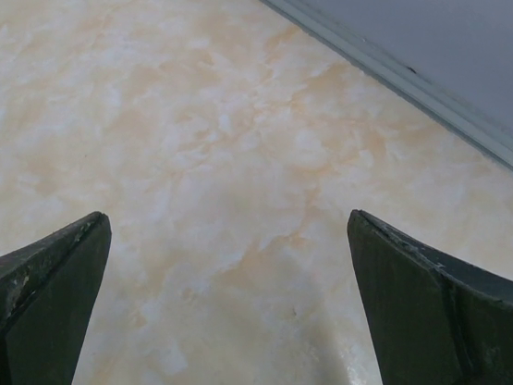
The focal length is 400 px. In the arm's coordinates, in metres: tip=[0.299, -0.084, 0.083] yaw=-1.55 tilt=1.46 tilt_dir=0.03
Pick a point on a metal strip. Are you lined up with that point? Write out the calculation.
Metal strip: pixel (421, 90)
Spot straight below the gripper: (245, 281)
Gap right in the picture ≈ 0.121 m
Gap up in the picture ≈ 0.127 m
Picture right, in the arm's axes = (cos(yaw), sin(yaw)) = (cos(-1.55), sin(-1.55)) = (0.021, -1.000)
Picture up, in the arm's axes = (-sin(yaw), cos(yaw)) = (1.000, 0.021)
Move = gap right · picture right + gap up · picture up = 0.121 · (0.021, -1.000) + 0.127 · (1.000, 0.021) = (0.130, -0.118) m
Goal = tip + move = (0.299, -0.084) + (0.130, -0.118) = (0.429, -0.202) m
Length of the move = √(0.130² + (-0.118)²) = 0.176 m
Lined up (within 0.02 m)? 0.176 ≥ 0.02, so no
